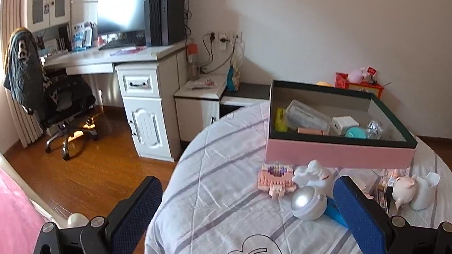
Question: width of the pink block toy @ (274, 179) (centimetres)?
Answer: Around 5 cm across.

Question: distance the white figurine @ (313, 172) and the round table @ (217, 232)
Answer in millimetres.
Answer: The distance is about 133 mm.

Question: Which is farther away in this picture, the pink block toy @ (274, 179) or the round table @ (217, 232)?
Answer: It would be the pink block toy.

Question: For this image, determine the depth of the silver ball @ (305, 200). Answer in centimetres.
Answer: 21 cm or so.

